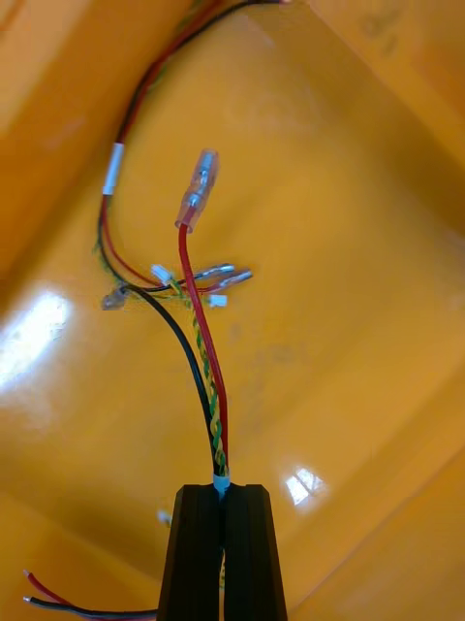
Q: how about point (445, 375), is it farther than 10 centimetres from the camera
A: Yes.
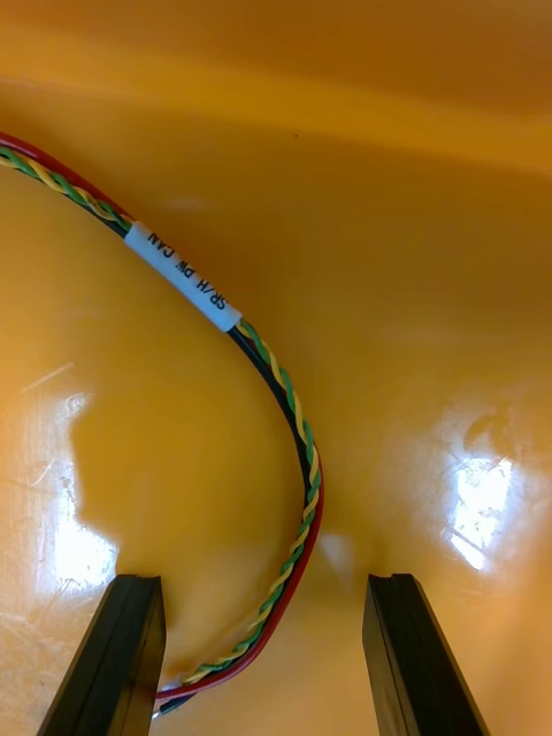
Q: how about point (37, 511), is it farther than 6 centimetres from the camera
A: Yes.
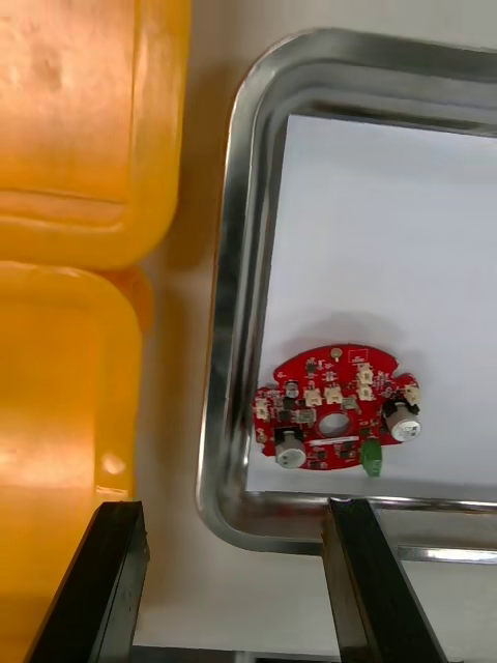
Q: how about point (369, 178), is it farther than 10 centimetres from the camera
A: Yes.
